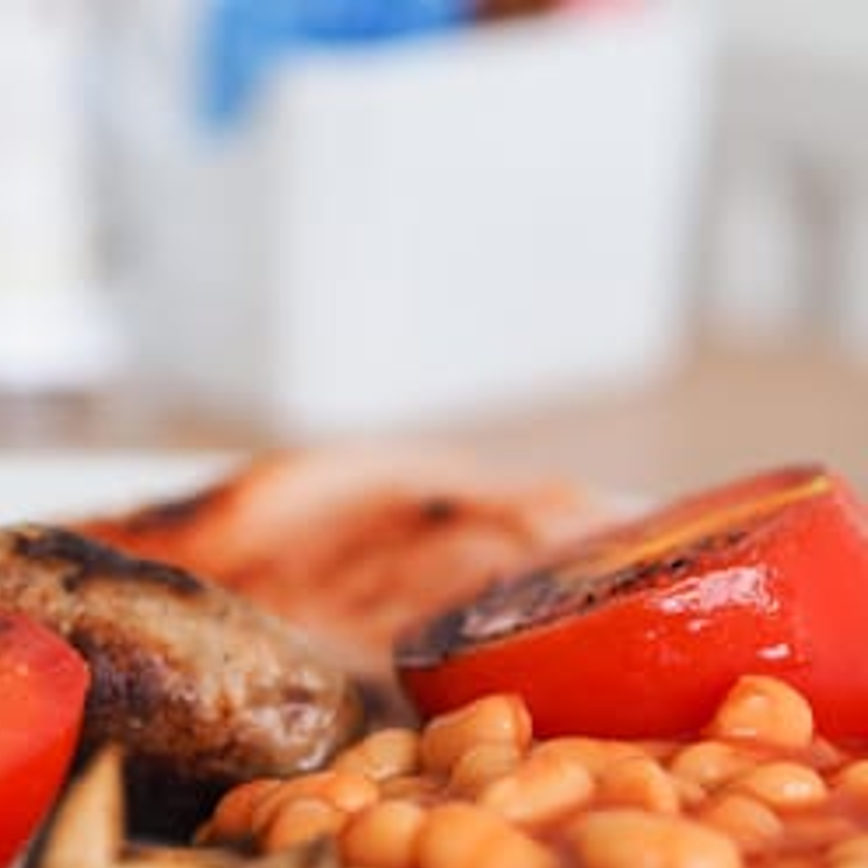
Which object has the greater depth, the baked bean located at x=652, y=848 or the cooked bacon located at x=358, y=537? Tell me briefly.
The cooked bacon, by depth.

